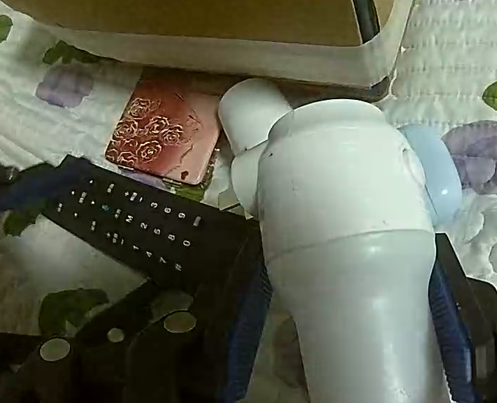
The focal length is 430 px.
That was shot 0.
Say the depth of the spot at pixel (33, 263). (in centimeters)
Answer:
About 23.4 cm.
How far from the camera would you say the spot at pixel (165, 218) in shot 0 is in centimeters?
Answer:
About 20.2 cm.
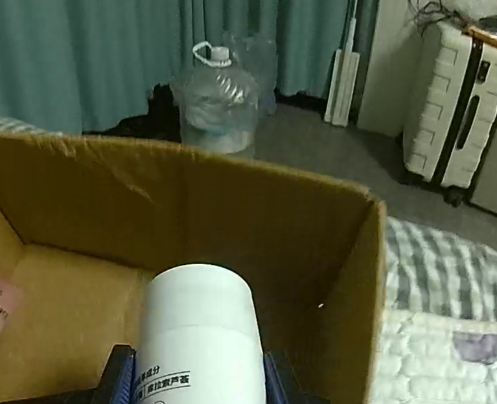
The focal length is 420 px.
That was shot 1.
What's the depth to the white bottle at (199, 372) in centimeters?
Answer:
About 9.2 cm.
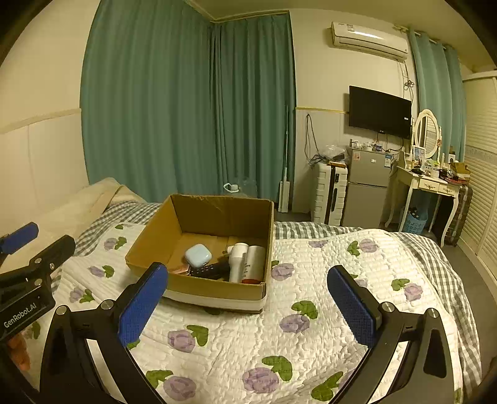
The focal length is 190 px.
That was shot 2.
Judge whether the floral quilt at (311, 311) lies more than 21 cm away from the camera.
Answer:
Yes.
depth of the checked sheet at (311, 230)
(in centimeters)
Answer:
About 46.0 cm.
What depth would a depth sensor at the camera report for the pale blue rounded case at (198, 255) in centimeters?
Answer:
About 36.4 cm.
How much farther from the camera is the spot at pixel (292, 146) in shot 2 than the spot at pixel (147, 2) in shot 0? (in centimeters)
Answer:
178.7 cm.
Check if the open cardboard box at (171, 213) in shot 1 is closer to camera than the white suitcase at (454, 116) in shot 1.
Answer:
Yes.
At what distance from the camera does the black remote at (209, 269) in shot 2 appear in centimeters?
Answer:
About 33.4 cm.
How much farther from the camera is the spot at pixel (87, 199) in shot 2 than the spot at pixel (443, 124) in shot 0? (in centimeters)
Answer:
35.4 cm.
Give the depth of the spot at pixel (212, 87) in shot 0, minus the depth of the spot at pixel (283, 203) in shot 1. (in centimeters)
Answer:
5.0 cm.
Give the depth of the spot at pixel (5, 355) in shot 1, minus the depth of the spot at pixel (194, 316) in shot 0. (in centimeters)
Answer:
13.2 cm.
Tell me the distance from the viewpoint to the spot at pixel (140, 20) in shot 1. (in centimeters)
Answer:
About 164.0 cm.
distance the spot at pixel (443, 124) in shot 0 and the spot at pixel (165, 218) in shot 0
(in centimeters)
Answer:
About 13.7 cm.
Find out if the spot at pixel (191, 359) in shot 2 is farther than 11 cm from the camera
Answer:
Yes.
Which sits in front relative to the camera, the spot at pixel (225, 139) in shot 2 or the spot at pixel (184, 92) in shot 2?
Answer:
The spot at pixel (184, 92) in shot 2.
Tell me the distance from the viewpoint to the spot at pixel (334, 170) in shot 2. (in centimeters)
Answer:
About 147.4 cm.
